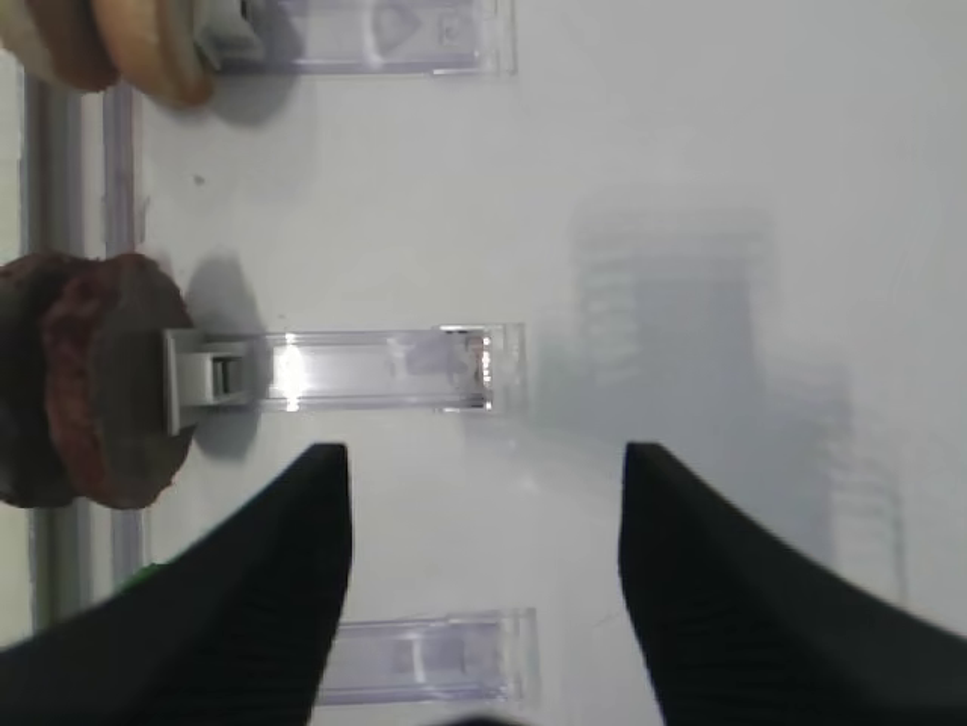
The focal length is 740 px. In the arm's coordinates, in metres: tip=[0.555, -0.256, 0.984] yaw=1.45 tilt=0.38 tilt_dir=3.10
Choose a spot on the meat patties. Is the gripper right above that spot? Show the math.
Meat patties: pixel (91, 395)
Spot straight below the gripper: (495, 395)
Gap right in the image ≈ -0.124 m
Gap up in the image ≈ 0.006 m
Image right, in the arm's axes = (cos(yaw), sin(yaw)) = (cos(1.45), sin(1.45)) = (0.121, 0.993)
Image up, in the arm's axes = (-sin(yaw), cos(yaw)) = (-0.993, 0.121)
Move = gap right · image right + gap up · image up = -0.124 · (0.121, 0.993) + 0.006 · (-0.993, 0.121) = (-0.021, -0.122) m
Goal = tip + move = (0.555, -0.256) + (-0.021, -0.122) = (0.534, -0.378) m
Length of the move = √((-0.021)² + (-0.122)²) = 0.124 m
Lined up (within 0.02 m)? 0.124 ≥ 0.02, so no
